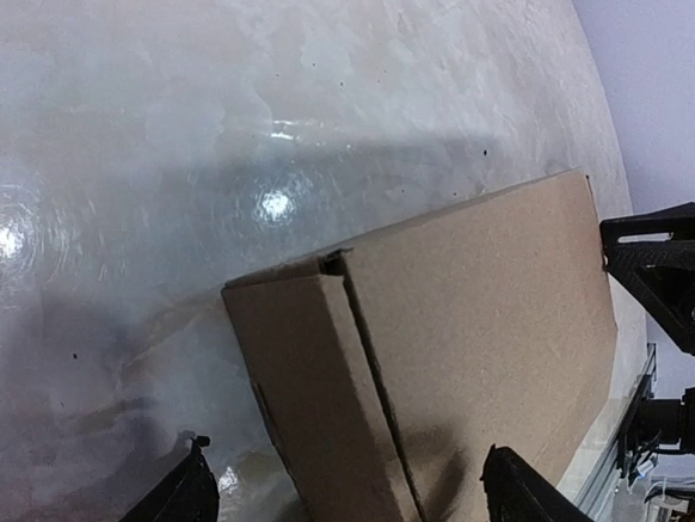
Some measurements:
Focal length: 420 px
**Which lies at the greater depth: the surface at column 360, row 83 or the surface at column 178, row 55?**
surface at column 360, row 83

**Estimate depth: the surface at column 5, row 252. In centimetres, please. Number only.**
7.7

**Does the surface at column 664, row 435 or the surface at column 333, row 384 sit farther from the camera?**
surface at column 664, row 435

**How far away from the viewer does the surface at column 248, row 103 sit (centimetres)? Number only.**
12.9

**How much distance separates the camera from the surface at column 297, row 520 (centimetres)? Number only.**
12.1

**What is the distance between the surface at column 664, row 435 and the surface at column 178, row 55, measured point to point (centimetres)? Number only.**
60.7

